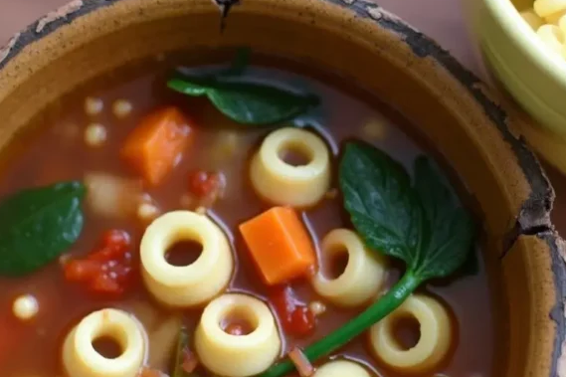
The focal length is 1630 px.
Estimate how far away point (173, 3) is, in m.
0.27
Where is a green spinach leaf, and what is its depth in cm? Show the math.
Position in the image: (247, 98)
Edge pixels: (168, 84), (317, 104)
Apparent size = √((317 − 168)² + (104 − 84)²) = 150 px
True size ≈ 2.6 cm
Depth = focal length × true size ÷ apparent size = 1630 × 2.6 ÷ 150 = 28.3 cm
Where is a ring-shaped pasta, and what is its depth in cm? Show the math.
Position in the image: (193, 274)
Edge pixels: (167, 212), (202, 303)
Apparent size = √((202 − 167)² + (303 − 212)²) = 97 px
True size ≈ 1.7 cm
Depth = focal length × true size ÷ apparent size = 1630 × 1.7 ÷ 97 = 28.6 cm
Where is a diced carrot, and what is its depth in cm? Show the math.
Position in the image: (280, 245)
Edge pixels: (260, 214), (299, 277)
Apparent size = √((299 − 260)² + (277 − 214)²) = 74 px
True size ≈ 1.2 cm
Depth = focal length × true size ÷ apparent size = 1630 × 1.2 ÷ 74 = 26.4 cm
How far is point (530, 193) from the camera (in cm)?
26.2
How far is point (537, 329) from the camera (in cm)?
25.8
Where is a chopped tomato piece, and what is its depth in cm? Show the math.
Position in the image: (106, 266)
Edge pixels: (69, 281), (131, 248)
Apparent size = √((131 − 69)² + (281 − 248)²) = 70 px
True size ≈ 1.2 cm
Depth = focal length × true size ÷ apparent size = 1630 × 1.2 ÷ 70 = 27.9 cm
